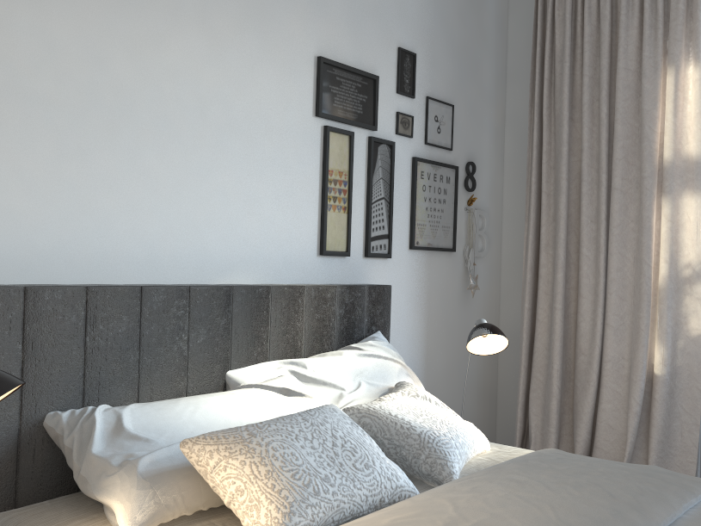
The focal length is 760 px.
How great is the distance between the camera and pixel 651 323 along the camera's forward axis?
11.0 feet

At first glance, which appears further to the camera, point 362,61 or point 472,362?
point 472,362

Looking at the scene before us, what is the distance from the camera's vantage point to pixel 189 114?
246cm

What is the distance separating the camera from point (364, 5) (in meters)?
3.13

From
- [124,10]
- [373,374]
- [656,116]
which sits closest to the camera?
[124,10]

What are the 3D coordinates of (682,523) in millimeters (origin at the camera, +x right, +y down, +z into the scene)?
(777, 609, 1777)

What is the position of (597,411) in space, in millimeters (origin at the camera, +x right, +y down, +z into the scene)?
(1113, 666, 3425)

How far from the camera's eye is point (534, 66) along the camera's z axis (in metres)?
3.71

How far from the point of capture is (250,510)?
162 centimetres

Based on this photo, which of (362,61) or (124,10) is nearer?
(124,10)

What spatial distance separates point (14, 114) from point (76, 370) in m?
0.69

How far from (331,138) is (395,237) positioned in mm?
581

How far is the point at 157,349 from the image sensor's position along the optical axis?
7.20ft

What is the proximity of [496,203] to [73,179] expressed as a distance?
7.93 feet

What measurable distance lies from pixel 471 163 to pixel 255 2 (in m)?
1.50

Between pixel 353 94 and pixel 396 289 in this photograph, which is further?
pixel 396 289

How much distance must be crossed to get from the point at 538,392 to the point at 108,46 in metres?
2.43

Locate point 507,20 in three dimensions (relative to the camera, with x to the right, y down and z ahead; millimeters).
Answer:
(839, -1300, 4055)

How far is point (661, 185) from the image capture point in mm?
3355

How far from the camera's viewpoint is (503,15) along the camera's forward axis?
4.02 meters

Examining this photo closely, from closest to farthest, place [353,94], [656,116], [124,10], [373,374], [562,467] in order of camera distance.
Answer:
1. [562,467]
2. [124,10]
3. [373,374]
4. [353,94]
5. [656,116]

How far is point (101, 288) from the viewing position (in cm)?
205

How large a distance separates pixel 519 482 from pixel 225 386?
99 cm
